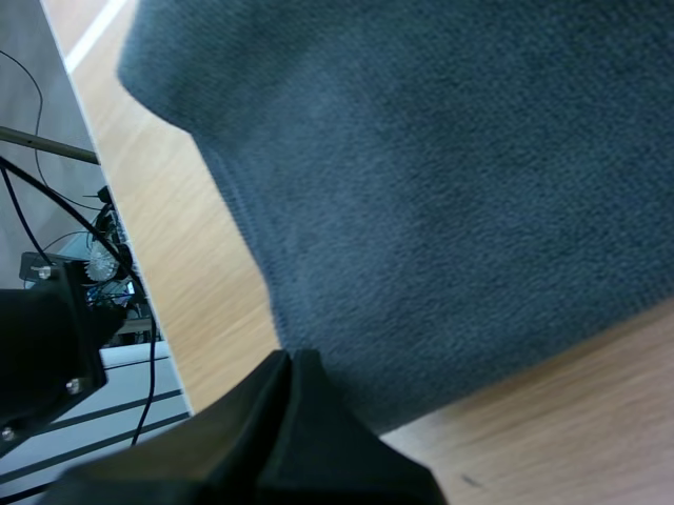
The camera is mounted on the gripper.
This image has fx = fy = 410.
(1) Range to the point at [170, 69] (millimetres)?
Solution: 126 millimetres.
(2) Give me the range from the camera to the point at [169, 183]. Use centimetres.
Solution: 19.1 centimetres.
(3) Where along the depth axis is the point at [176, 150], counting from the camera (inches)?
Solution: 7.5 inches.
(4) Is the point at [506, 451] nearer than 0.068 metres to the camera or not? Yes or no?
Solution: No.
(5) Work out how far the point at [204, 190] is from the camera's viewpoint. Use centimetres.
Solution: 18.0 centimetres.
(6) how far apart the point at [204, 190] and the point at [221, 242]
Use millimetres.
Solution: 26 millimetres.
